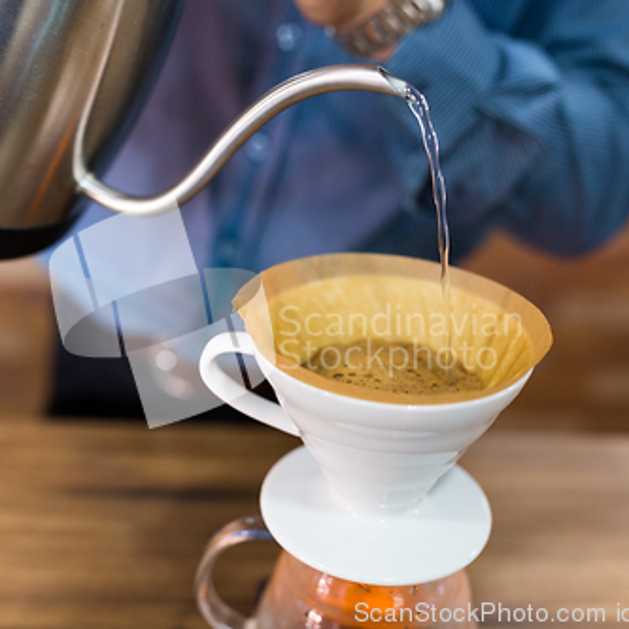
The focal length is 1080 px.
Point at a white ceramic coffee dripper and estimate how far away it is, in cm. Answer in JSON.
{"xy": [371, 441], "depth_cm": 40.0}
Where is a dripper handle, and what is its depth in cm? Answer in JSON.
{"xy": [238, 390], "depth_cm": 43.9}
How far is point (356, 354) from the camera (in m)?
0.457
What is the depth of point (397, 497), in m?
0.435
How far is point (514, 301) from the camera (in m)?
0.429
